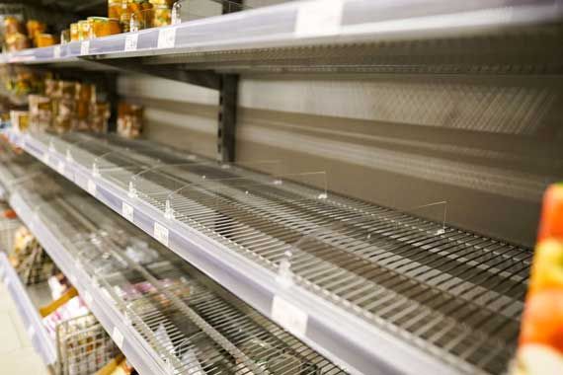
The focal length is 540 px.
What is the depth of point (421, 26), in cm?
56.8
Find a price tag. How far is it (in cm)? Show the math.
Location: (289, 317)
Opposite edges: (274, 301), (305, 332)
Apparent size = √((305 - 274)² + (332 - 301)²) = 44 px
True size ≈ 5.5 cm
Distance from the camera = focal length · true size / apparent size = 540 · 5.5 / 44 = 67.5 cm
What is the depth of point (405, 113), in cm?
97.0
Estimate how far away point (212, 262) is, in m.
0.790
